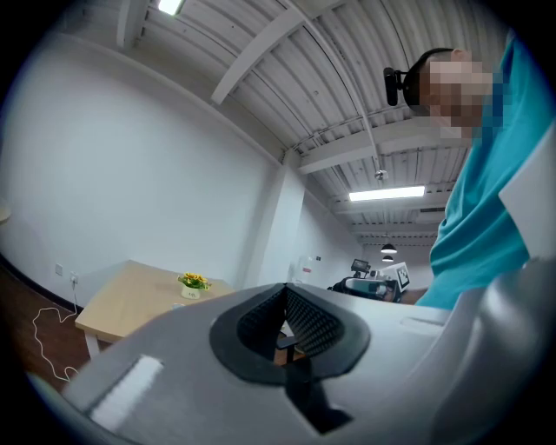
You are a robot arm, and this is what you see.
Q1. Given point <190, 298> and point <352, 126>, return the one closer to the camera.
A1. Going with point <190, 298>.

Q2. How far would I have to move to get from the flower pot @ <193, 285> to point <280, 133> in a straight line (m)?
A2. 2.15 meters or so.

